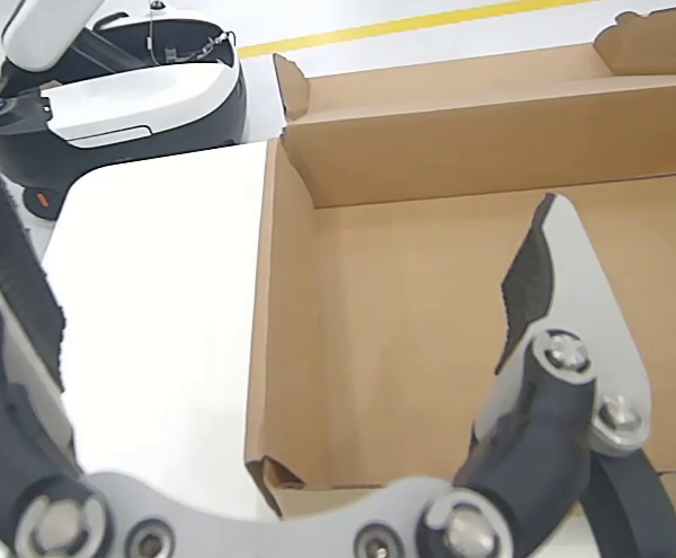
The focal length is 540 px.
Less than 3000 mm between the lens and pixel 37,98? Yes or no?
Yes
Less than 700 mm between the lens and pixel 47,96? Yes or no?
No
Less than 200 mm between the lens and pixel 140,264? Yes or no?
No
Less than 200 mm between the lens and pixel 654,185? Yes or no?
No
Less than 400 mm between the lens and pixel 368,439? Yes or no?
Yes
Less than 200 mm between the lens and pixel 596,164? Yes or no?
No
